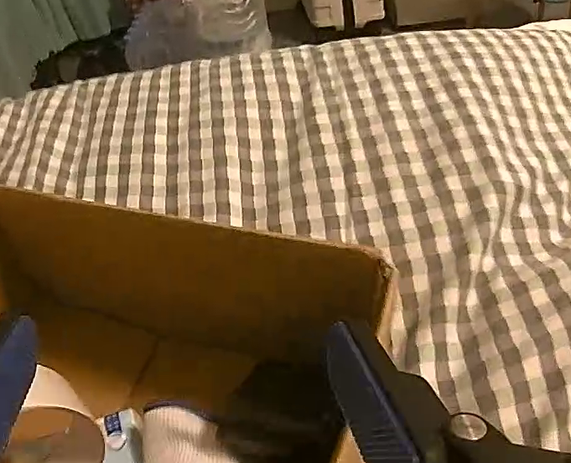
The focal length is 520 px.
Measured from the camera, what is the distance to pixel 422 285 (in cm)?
29.0

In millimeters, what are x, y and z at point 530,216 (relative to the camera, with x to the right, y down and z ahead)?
(161, -6, 312)

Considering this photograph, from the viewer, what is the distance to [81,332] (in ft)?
0.98

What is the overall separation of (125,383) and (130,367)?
0.036 feet

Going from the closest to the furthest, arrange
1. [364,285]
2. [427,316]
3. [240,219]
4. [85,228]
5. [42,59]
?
[364,285] < [85,228] < [427,316] < [240,219] < [42,59]

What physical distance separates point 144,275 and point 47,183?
17.1 cm

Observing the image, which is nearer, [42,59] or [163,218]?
[163,218]

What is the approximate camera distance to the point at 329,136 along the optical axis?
0.37m

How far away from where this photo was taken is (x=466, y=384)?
0.807 feet

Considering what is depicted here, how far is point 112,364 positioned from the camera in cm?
28.4

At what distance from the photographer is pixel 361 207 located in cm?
32.7

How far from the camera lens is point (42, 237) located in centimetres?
25.3

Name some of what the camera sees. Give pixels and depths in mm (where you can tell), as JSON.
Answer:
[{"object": "checked duvet", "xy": [563, 227], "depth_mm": 304}, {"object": "bed stand water bottles", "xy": [227, 9]}, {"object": "open cardboard box", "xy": [185, 244], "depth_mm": 220}, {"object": "white tape roll", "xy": [43, 461], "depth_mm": 224}]

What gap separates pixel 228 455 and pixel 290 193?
0.606 ft

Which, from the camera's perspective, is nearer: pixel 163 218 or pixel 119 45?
pixel 163 218

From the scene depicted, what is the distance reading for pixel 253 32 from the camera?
154.8cm

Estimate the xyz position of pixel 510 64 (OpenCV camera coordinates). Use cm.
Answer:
(19.6, -13.3, 39.3)

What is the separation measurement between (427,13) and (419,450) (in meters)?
2.00
